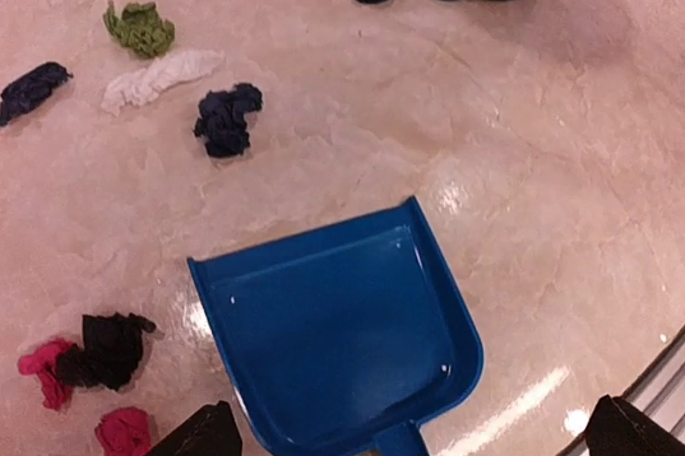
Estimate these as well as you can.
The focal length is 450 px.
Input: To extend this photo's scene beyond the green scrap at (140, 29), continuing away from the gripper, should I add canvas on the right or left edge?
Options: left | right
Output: left
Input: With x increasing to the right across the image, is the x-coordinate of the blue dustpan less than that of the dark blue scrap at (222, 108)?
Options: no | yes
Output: no
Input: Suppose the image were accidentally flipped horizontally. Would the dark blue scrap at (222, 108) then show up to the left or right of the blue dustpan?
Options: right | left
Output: right
